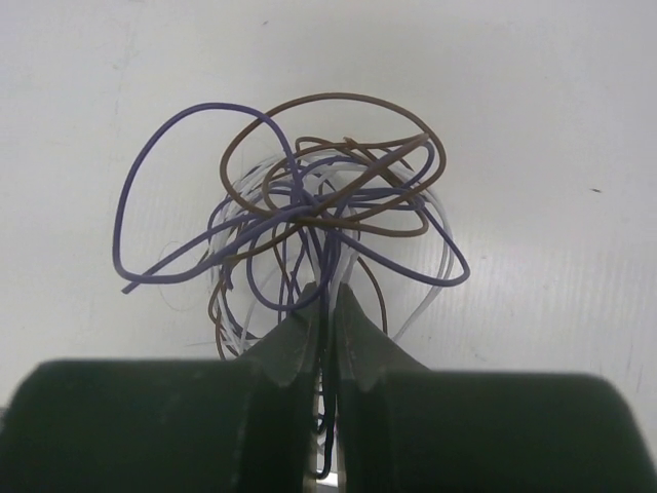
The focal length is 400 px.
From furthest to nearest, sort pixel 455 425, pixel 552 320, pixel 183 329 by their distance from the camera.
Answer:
pixel 183 329
pixel 552 320
pixel 455 425

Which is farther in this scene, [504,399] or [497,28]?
[497,28]

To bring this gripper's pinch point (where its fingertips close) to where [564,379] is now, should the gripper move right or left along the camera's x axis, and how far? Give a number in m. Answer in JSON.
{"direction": "right", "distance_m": 0.021}

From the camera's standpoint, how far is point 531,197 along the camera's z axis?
0.221 meters

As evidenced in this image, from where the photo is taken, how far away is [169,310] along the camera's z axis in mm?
242

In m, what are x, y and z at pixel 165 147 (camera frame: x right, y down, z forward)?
(-0.100, -0.064, 0.243)

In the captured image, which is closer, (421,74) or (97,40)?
(421,74)

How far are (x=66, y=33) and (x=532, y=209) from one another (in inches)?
11.97

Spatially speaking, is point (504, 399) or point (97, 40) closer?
point (504, 399)

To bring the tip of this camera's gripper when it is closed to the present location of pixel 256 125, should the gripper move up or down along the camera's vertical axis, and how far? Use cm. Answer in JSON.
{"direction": "up", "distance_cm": 9.3}

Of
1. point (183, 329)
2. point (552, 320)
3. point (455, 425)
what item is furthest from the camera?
point (183, 329)

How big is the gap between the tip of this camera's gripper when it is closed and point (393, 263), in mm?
83

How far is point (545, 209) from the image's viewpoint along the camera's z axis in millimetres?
220

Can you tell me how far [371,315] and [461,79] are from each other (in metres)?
0.144

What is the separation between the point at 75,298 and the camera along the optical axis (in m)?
0.248

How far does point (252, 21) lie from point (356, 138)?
97mm

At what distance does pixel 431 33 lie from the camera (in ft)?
0.750

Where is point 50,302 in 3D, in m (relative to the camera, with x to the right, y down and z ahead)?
(-0.176, 0.032, 0.250)

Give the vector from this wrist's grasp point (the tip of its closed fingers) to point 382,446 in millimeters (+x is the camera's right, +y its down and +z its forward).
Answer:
(6, 1, -111)

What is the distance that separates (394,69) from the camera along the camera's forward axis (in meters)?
0.230

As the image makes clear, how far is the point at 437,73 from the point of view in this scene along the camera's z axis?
0.747 ft

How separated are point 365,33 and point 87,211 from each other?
20.1cm

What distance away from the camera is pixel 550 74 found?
0.221 meters

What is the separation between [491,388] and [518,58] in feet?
0.801

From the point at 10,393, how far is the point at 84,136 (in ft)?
0.557

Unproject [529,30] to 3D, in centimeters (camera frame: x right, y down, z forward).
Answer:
(11.2, -12.5, 22.3)

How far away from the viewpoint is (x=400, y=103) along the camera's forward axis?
229 millimetres
